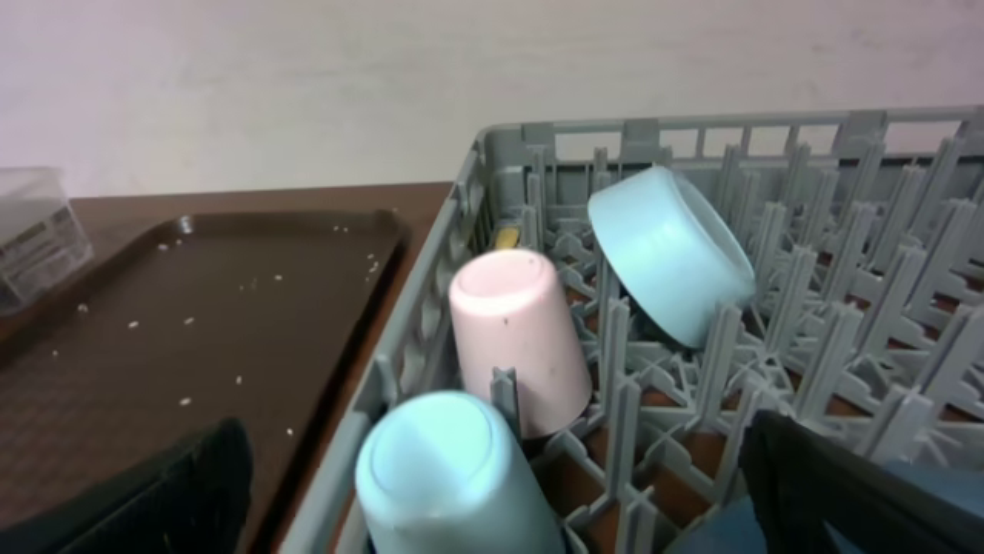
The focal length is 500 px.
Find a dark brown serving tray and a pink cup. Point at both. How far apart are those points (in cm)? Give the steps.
Dark brown serving tray: pixel (125, 374), depth ≈ 37.2 cm
Pink cup: pixel (511, 314), depth ≈ 23.8 cm
Difference across the image ≈ 28.9 cm
Depth difference = 37.2 − 23.8 = 13.4 cm
Distance = √(difference across the image² + depth difference²) = √(28.9² + 13.4²) = 31.9 cm
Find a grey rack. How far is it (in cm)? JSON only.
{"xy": [852, 213], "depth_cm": 31.7}
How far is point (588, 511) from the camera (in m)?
0.237
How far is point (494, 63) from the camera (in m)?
0.539
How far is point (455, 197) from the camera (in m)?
0.363
